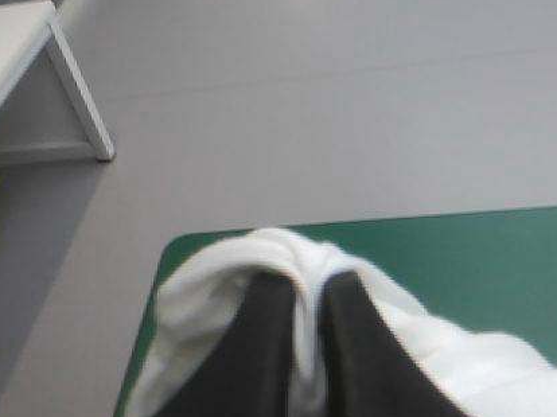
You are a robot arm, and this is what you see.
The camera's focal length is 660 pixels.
**Question:** depth from camera for pixel <233, 96>
Round it. Don't use digits.
**Answer:** one hundred ninety-eight centimetres

**Question:** How far is pixel <242, 191> from pixel <186, 124>? Round it. Don't use digits.
**Answer:** thirty-eight centimetres

**Question:** What's the distance from my viewpoint to pixel <276, 100>? Round it. Don't use digits.
**Answer:** one hundred ninety-one centimetres

**Question:** What's the as-the-crow-flies distance from pixel <233, 96> to pixel <32, 268>? Round it. Don't use digits.
**Answer:** seventy-three centimetres

**Question:** So how far is pixel <58, 193> from pixel <272, 121>? Round it. Don't use digits.
**Answer:** sixty-two centimetres

**Question:** is pixel <186, 124> more distant from the lens than pixel <242, 191>
Return a boolean.
**Answer:** true

**Question:** What is the depth value of pixel <272, 121>? Round it. Don't use digits.
**Answer:** one hundred eighty-four centimetres

**Question:** What's the range from the camera to pixel <58, 193>? Round it. Don't use digits.
**Answer:** one hundred eighty-eight centimetres

